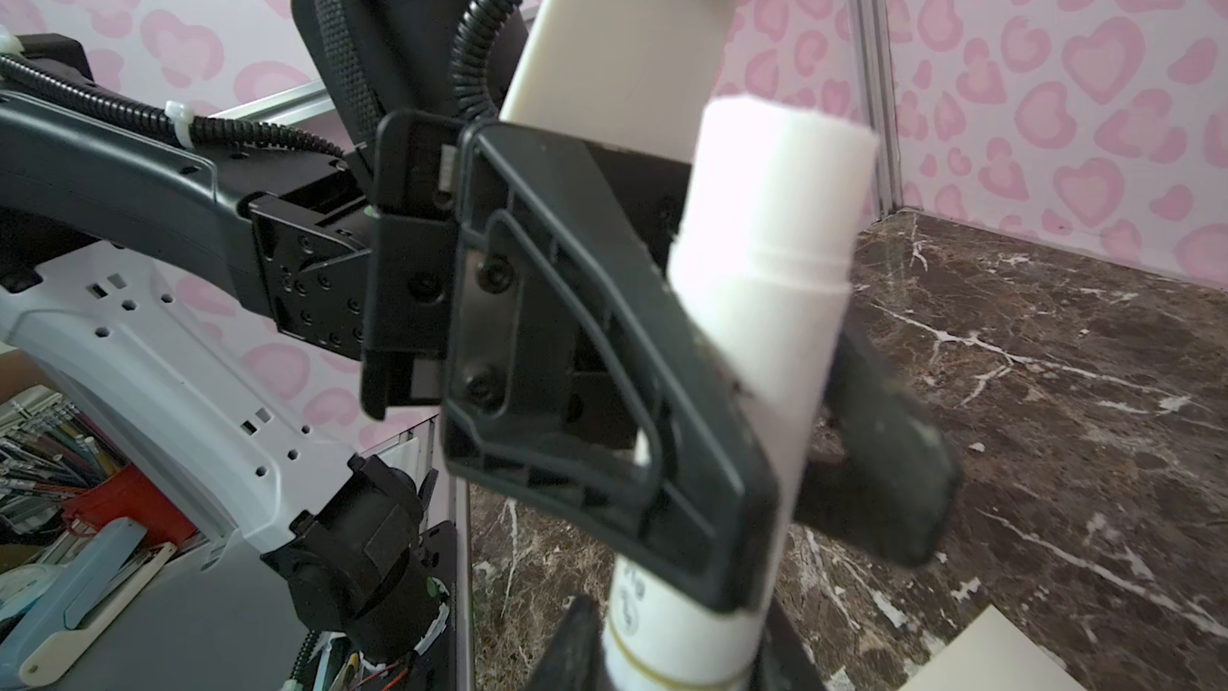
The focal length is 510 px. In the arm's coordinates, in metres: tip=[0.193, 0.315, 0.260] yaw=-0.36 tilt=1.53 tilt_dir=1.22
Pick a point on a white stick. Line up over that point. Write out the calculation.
White stick: pixel (772, 245)
Spot straight below the gripper: below the image
Offset right in the image ~ 0.032 m
Offset up in the image ~ -0.001 m
Image right, in the arm's axes = (cos(yaw), sin(yaw)) = (cos(-0.36), sin(-0.36)) = (0.936, -0.352)
Image up, in the arm's axes = (-sin(yaw), cos(yaw)) = (0.352, 0.936)
Move = offset right * image right + offset up * image up = 0.032 * (0.936, -0.352) + (-0.001) * (0.352, 0.936) = (0.030, -0.012) m
Target = tip + move = (0.193, 0.315) + (0.030, -0.012) = (0.223, 0.303) m
Distance to move = sqrt(0.030**2 + (-0.012)**2) = 0.032 m
Lined up already (within 0.02 m)? 0.032 >= 0.02, so no
